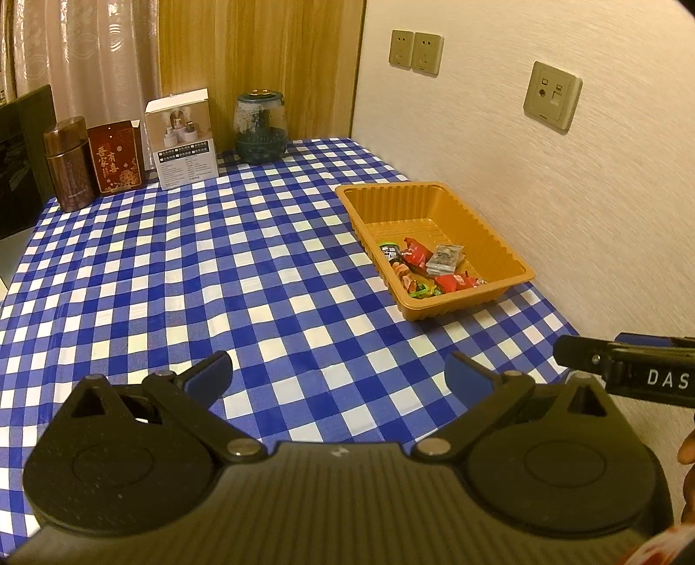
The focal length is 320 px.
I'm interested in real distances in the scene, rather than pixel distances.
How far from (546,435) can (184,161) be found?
70.8 centimetres

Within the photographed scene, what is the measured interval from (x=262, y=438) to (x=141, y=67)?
157.2 cm

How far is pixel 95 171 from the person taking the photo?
0.53 meters

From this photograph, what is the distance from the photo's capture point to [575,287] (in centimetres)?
39.2

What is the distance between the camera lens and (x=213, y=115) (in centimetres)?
68.0

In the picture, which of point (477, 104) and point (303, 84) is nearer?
point (477, 104)

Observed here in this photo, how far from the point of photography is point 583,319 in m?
0.39

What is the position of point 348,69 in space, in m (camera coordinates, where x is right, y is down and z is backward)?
(0.028, -0.547, -0.745)

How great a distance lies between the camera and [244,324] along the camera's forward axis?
37.7cm

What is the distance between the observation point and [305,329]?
38.0 centimetres

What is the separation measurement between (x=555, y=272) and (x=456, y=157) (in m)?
0.28

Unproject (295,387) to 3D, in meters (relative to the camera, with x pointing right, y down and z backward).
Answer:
(-0.044, 0.118, -0.322)

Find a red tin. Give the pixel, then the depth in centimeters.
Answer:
(117, 157), 54.0 centimeters

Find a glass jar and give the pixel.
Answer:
(259, 128)

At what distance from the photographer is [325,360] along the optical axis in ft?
1.14

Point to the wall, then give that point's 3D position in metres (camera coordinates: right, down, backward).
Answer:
[564,174], at (0.327, -0.144, -0.368)

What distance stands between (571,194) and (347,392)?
405 millimetres

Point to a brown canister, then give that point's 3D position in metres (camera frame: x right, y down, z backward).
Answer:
(69,165), at (-0.564, -0.228, -0.476)

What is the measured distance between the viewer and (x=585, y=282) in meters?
0.37

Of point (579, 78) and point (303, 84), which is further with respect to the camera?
point (303, 84)

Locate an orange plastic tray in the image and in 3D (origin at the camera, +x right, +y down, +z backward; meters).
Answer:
[499,252], at (0.239, -0.032, -0.438)

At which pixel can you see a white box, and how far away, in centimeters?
(182, 139), 56.4 centimeters

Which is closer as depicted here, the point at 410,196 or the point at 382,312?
the point at 382,312
